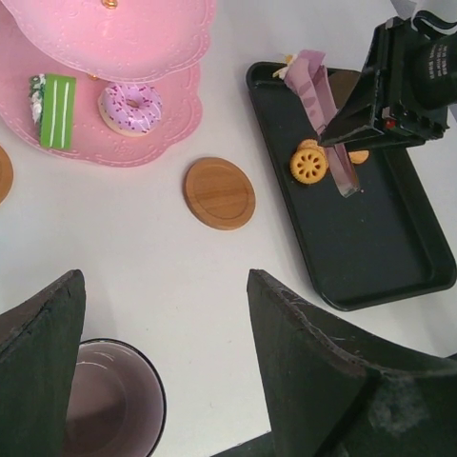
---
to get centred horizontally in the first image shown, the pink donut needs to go right.
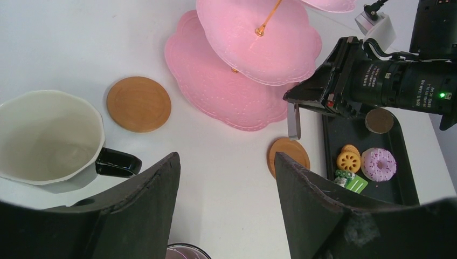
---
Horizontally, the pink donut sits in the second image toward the right.
